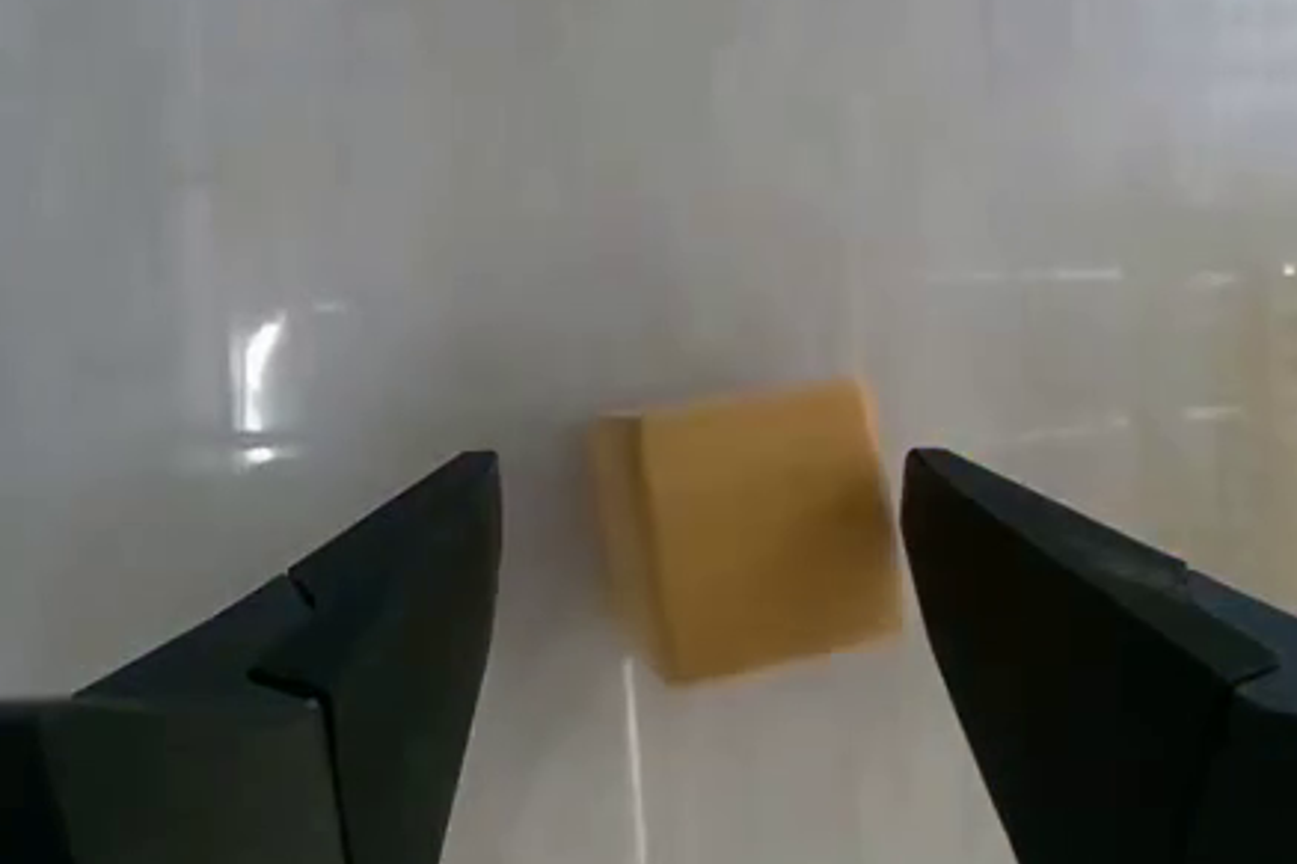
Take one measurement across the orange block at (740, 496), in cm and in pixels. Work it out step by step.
Real size ~ 2.8 cm
Opposite edges: (722, 397), (771, 665)
Size in pixels = sqrt((771 - 722)**2 + (665 - 397)**2) = 272 px
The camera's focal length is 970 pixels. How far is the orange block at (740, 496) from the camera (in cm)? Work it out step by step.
Distance from the camera = focal length * real size / size in pixels = 970 * 2.8 / 272 = 10.0 cm
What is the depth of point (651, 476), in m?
0.096
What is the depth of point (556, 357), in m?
0.132
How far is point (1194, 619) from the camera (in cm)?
6.7
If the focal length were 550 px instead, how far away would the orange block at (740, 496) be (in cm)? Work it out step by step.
Distance from the camera = focal length * real size / size in pixels = 550 * 2.8 / 272 = 5.7 cm
